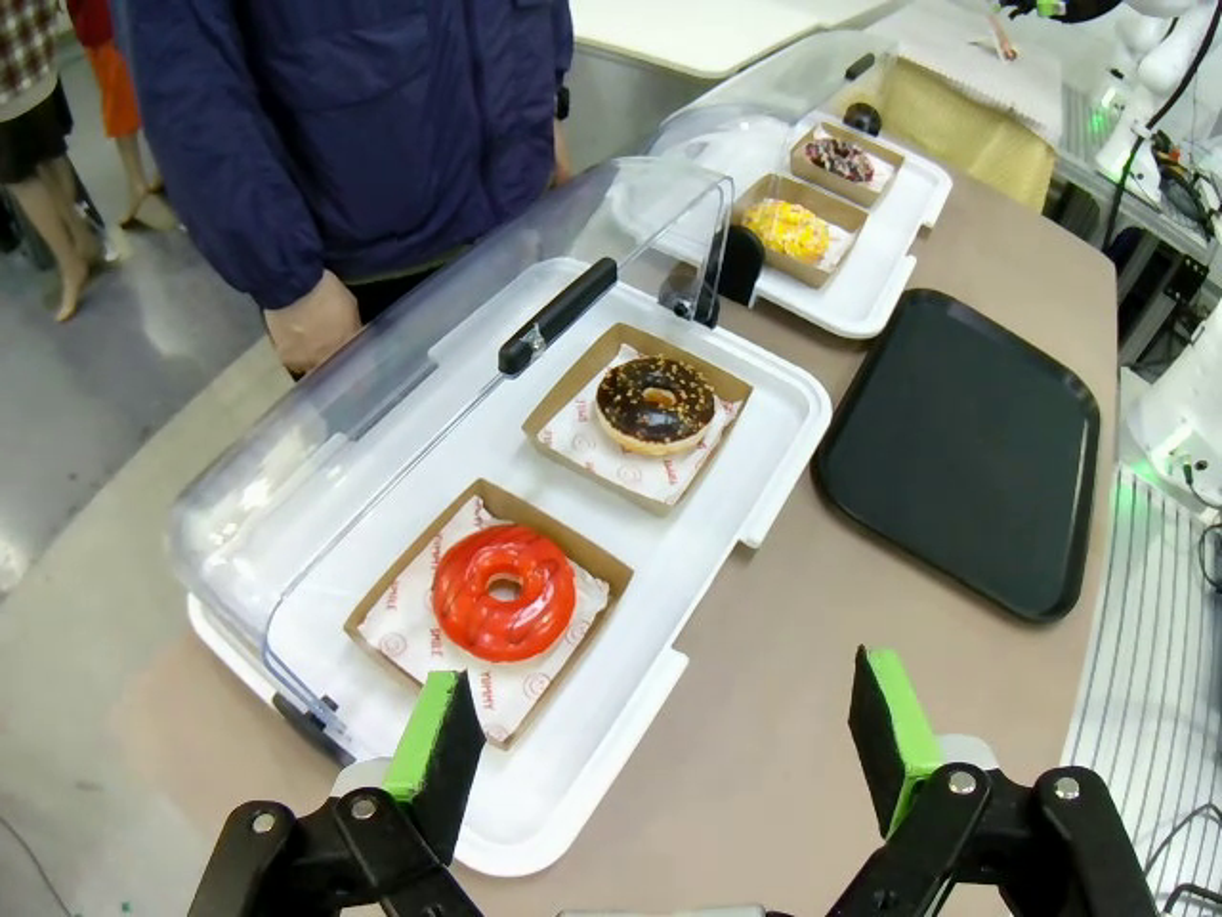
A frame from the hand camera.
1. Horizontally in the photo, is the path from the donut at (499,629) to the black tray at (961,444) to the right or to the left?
Right
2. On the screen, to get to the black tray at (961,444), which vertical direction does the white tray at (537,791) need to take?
Up
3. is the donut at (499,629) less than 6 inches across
Yes
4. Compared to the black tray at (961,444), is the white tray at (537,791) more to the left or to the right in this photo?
Left
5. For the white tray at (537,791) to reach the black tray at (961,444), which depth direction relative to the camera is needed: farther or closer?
Farther
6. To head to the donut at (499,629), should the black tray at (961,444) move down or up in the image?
Down
